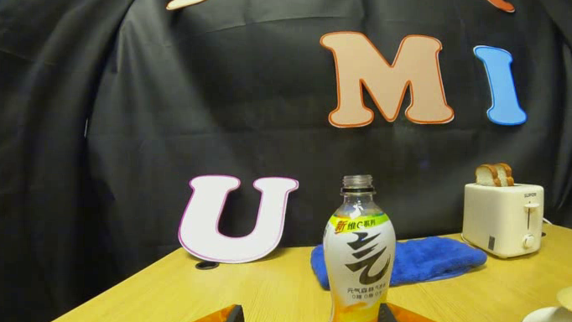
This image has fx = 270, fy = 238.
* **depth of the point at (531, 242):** 342 millimeters.
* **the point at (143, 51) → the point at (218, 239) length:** 691 millimeters.
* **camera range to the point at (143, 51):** 707 millimeters.
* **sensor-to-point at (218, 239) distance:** 595 millimeters.
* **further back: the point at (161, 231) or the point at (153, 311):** The point at (161, 231).
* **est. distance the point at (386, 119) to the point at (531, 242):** 501 millimeters.
